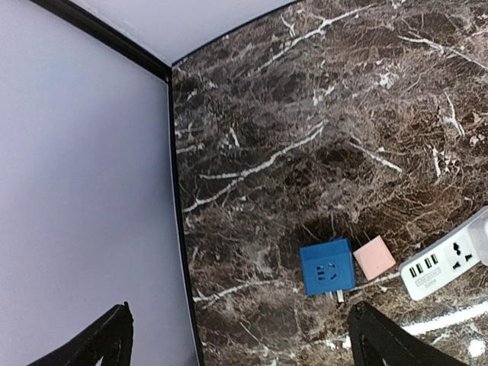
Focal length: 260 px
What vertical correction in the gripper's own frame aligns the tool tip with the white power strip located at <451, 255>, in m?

down: 0.084 metres

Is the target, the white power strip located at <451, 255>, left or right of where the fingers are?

right

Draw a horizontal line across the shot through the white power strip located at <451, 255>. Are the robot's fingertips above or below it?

below

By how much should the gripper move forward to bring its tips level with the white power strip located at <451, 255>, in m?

0.114 metres

